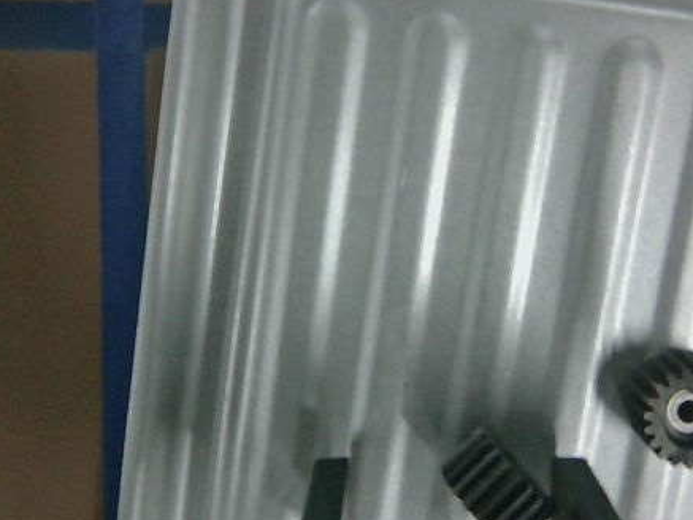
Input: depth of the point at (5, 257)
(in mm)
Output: 162 millimetres
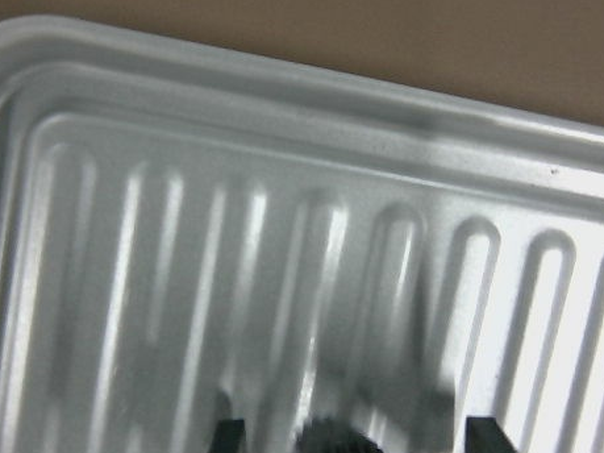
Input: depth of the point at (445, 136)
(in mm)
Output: 151 millimetres
